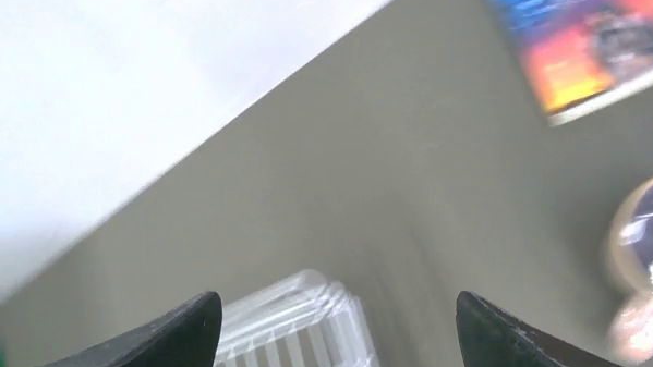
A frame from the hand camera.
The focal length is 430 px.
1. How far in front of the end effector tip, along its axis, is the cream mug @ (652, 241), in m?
around 0.146 meters
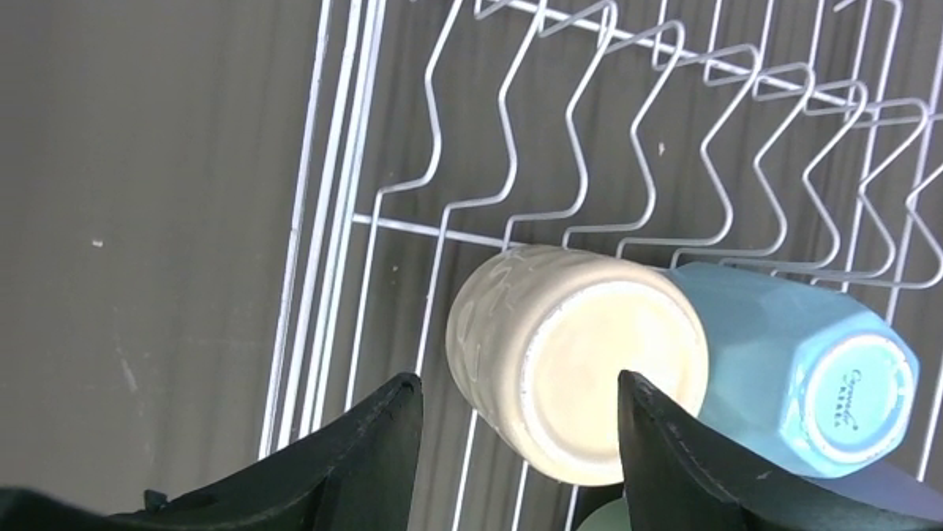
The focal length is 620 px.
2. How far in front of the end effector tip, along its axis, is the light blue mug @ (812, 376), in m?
around 0.038 meters
